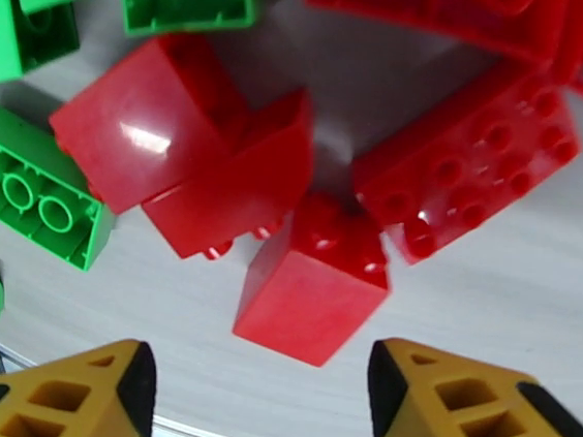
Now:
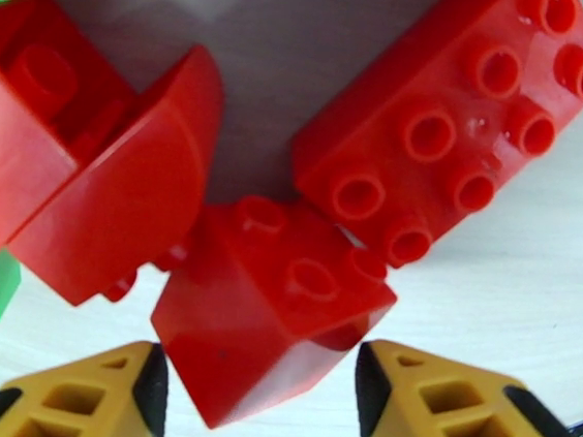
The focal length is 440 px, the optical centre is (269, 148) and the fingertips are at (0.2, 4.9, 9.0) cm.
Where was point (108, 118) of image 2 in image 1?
[237, 123]
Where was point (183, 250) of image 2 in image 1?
[275, 226]
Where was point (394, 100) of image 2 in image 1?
[430, 145]
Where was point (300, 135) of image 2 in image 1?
[362, 157]
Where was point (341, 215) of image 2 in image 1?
[384, 215]
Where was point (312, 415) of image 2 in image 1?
[316, 399]
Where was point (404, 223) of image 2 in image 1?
[423, 230]
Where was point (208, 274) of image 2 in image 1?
[285, 247]
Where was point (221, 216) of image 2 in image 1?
[306, 203]
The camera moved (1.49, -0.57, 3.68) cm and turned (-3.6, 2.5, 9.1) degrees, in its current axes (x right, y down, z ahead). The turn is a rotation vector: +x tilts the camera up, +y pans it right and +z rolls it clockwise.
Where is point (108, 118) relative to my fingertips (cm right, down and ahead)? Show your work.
Same point in image 1: (237, 123)
Lens distortion: too large to triangulate
Depth by eye ≈ 7.5 cm
Right of the camera ≈ -2.9 cm
Down from the camera ≈ -0.5 cm
From the fingertips = (right, down, depth) - fingertips = (-2.9, -0.5, 7.5) - (0.2, 4.9, 9.0) = (-3.1, -5.4, -1.5) cm
Between the fingers? no
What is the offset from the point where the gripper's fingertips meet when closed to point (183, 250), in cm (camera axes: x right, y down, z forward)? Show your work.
Same point in image 1: (275, 226)
Lens distortion: small
Corrected for the turn = (275, 226) rotated by (3.6, -2.5, -9.1) degrees = (266, 197)
Parallax in x = 266 - 183 = 83 px
Pixels from centre = 266 - 269 = -3 px
Depth = (focal length * move right - pixels from centre * move ahead) / parallax = (440 * 1.49 - (-3) * 3.68) / 83 = (655.6 - (-11.04)) / 83 = 666.64 / 83 = 8.0 cm
Right of the camera = (x - centre x) * depth / focal length = (183 - 269) * 8.0 / 440 = -1.6 cm
Down from the camera = (y - centre y) * depth / focal length = (250 - 148) * 8.0 / 440 = 1.9 cm
From the fingertips = (right, down, depth) - fingertips = (-1.6, 1.9, 8.0) - (0.2, 4.9, 9.0) = (-1.8, -3.0, -1.0) cm
Between the fingers? no
